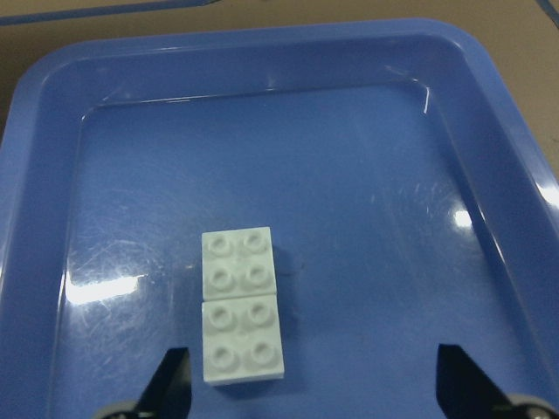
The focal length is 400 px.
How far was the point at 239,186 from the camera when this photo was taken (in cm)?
22.5

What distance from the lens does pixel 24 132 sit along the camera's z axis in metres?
0.206

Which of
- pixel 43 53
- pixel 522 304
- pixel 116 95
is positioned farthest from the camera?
pixel 43 53

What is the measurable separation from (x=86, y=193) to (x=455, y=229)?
0.201 metres

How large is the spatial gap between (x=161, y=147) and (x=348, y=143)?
111mm

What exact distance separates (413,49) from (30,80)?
0.224m

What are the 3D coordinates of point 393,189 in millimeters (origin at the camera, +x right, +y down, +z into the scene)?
(61, -9, 226)

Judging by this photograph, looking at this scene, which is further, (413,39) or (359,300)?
(413,39)

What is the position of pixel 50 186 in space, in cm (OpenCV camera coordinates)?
(-12.2, -1.1, 21.0)

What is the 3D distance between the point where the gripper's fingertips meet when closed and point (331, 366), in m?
0.026

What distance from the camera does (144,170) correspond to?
0.230 m

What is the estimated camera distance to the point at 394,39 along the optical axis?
0.246 m

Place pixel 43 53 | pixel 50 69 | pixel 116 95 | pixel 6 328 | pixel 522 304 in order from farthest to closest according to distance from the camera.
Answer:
pixel 43 53, pixel 116 95, pixel 50 69, pixel 522 304, pixel 6 328

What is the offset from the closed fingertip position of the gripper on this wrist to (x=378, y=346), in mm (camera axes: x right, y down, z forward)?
(32, 4, 26)

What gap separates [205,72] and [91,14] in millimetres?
124

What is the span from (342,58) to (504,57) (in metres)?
0.125

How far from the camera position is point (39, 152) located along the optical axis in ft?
0.685

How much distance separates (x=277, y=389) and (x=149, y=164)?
5.49 inches

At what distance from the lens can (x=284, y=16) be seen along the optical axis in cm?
30.0

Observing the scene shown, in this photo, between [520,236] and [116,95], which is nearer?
[520,236]

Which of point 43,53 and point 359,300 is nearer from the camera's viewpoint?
point 359,300

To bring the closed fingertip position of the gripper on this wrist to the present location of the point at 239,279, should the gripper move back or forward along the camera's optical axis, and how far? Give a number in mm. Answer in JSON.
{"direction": "forward", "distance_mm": 19}

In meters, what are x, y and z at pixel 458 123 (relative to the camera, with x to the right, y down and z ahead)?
(0.102, -0.049, 0.237)

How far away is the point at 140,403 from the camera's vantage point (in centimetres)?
11.0

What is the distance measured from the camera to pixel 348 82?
0.864ft

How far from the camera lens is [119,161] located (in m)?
0.232

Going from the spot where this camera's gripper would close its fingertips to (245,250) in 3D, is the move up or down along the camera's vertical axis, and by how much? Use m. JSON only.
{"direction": "up", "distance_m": 0.040}
